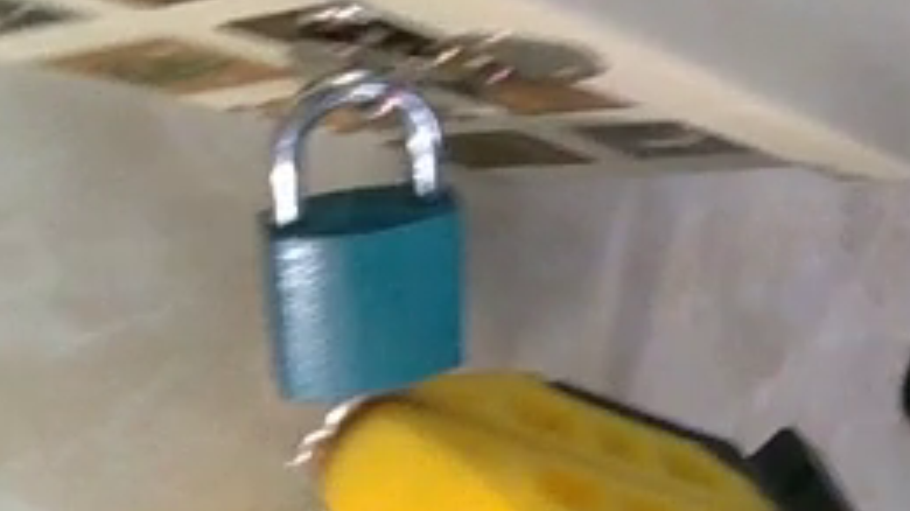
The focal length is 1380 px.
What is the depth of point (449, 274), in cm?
17.6
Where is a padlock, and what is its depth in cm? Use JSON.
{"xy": [362, 264], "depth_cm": 16.7}
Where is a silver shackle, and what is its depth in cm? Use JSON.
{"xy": [351, 89], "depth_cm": 16.5}
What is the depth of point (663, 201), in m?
0.341
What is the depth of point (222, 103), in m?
0.204
